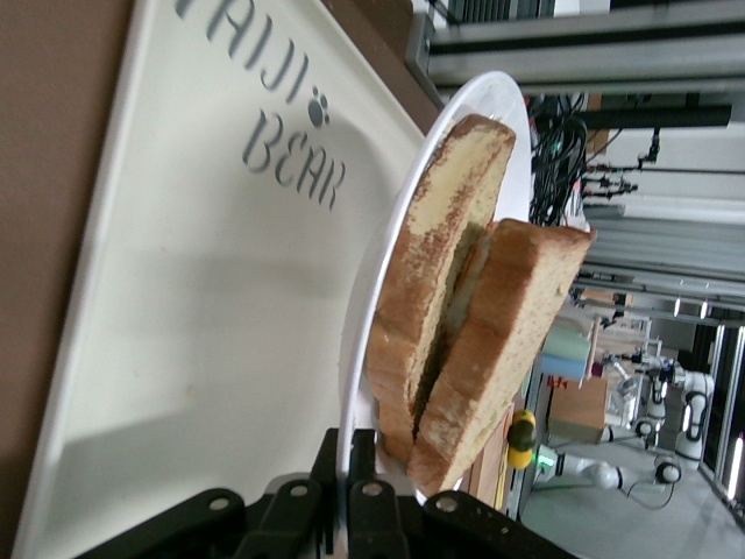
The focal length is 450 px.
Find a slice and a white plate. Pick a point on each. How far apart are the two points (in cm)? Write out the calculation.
Slice: at (451, 210), depth ≈ 13.2 cm
White plate: at (492, 96), depth ≈ 17.0 cm
Gap across the image ≈ 5.4 cm
Depth gap = 17.0 - 13.2 = 3.8 cm
Straight-line distance = √(gap across the image² + depth gap²) = √(5.4² + 3.8²) = 6.6 cm
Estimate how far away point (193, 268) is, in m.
0.176
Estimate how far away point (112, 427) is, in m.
0.153
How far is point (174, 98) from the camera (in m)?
0.159
